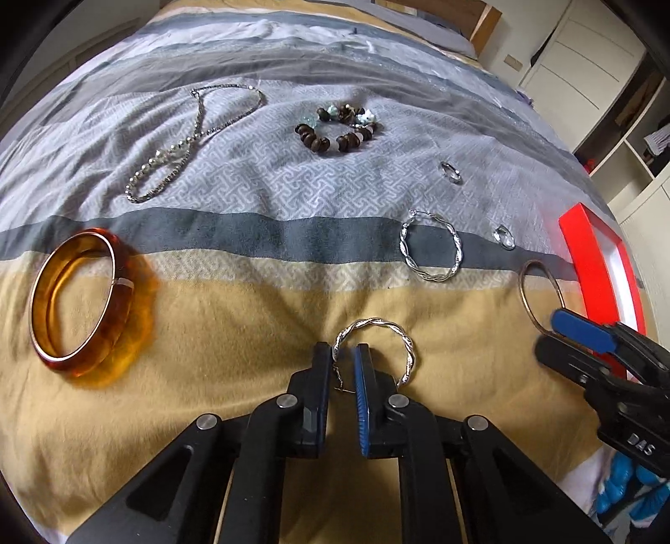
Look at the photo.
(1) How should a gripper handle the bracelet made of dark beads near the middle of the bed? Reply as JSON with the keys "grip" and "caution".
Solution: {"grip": "pinch it gently across a few beads and lift slowly", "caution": "avoid pulling hard, which could snap the string and scatter the beads"}
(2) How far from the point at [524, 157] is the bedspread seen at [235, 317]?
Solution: Approximately 15.9 in.
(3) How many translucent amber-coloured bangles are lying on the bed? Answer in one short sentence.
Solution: There is one translucent amber-coloured bangle on the bed.
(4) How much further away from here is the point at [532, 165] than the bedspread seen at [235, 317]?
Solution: Estimated 6.7 in.
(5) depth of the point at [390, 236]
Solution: Around 5.2 in.
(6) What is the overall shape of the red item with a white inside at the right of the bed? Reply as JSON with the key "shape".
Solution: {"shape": "rectangular"}
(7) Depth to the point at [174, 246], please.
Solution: Somewhere near 4.0 in.
